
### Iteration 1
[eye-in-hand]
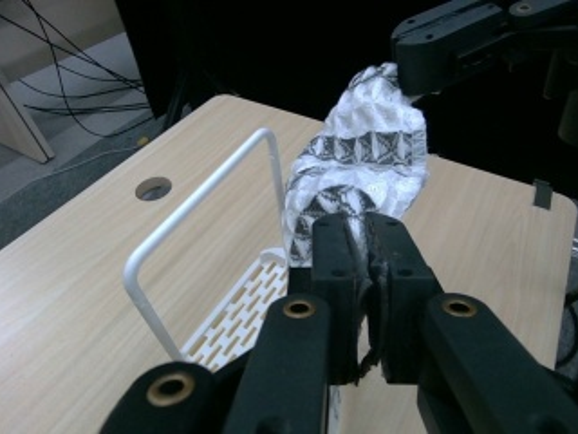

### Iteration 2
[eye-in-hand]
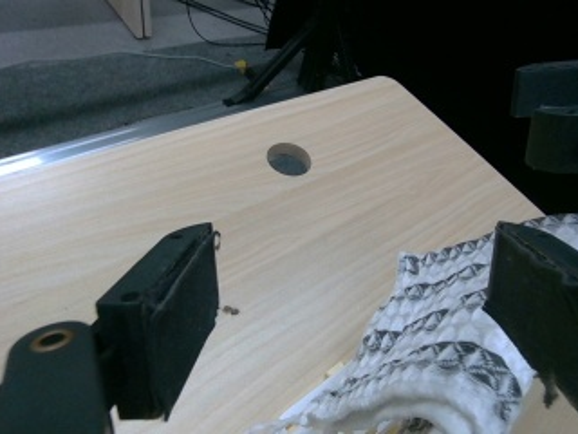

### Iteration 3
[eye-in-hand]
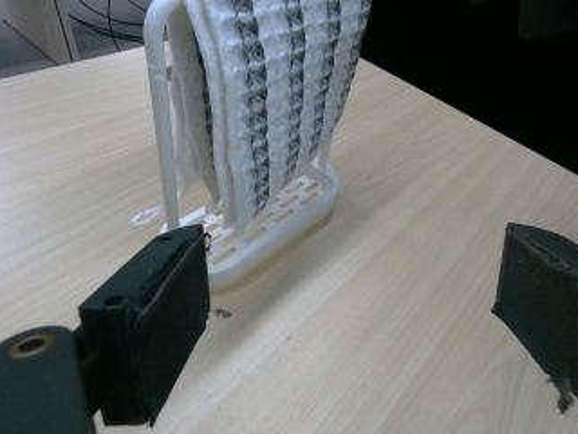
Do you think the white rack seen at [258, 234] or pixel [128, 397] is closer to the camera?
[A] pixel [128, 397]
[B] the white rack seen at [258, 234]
A
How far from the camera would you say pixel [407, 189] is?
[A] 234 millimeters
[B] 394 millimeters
B
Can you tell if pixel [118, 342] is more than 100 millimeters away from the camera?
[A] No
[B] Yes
A
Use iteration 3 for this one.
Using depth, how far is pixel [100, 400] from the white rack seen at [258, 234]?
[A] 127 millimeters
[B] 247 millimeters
B
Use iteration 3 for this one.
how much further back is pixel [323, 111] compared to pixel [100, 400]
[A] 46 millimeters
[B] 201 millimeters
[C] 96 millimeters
B
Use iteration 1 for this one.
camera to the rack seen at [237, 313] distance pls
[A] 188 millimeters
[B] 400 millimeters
B
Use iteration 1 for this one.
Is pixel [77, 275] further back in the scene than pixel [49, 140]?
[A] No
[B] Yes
A
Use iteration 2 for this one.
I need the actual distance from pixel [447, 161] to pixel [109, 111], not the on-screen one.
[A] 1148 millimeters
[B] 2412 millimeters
A
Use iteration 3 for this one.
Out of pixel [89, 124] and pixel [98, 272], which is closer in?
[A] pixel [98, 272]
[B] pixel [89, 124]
A
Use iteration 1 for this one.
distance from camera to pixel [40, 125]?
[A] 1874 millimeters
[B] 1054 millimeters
A
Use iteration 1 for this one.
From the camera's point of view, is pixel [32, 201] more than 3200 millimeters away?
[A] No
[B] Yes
A
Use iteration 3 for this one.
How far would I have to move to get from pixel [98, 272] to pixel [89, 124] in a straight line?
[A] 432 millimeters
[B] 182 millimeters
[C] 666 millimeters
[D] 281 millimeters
B
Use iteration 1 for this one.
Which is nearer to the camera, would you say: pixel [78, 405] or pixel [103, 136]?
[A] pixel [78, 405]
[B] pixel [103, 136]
A
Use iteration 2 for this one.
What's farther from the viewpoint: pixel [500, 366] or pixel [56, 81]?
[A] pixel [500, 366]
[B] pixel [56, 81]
B
